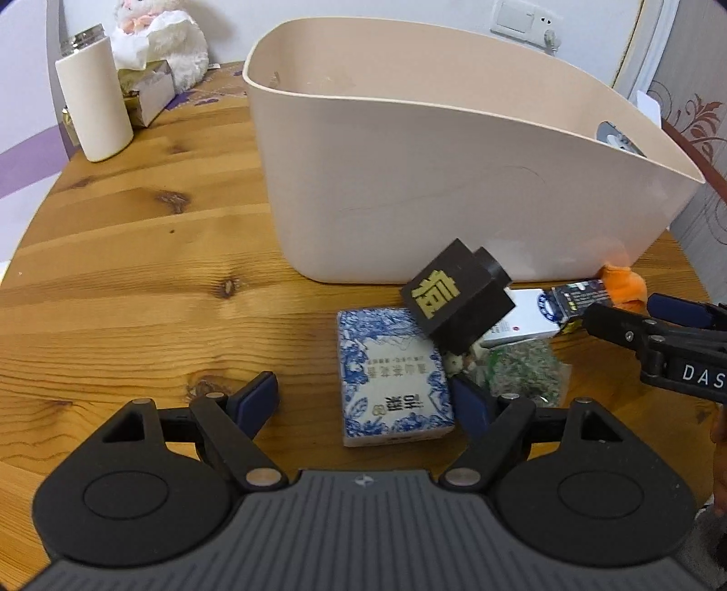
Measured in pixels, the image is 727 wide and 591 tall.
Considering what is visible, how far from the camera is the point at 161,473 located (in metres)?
0.053

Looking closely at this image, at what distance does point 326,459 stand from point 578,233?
175 mm

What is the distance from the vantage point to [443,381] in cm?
14.6

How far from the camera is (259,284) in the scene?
0.195 m

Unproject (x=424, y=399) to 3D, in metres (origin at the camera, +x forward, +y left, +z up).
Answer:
(0.140, -0.026, -0.045)

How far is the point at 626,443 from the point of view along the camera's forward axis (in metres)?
0.057

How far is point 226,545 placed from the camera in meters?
0.039

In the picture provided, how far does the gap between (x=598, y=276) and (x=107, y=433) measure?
0.938ft

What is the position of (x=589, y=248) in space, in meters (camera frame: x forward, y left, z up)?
(0.173, -0.137, 0.029)

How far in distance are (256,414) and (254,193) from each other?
181 millimetres

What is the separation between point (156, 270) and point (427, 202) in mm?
175

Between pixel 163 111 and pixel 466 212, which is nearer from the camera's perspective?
pixel 466 212

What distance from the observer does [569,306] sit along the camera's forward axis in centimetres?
17.7

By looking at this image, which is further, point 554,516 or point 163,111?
point 163,111

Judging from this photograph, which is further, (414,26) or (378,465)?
(414,26)

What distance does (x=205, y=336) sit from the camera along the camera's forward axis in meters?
0.172

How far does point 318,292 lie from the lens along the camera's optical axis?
0.638ft
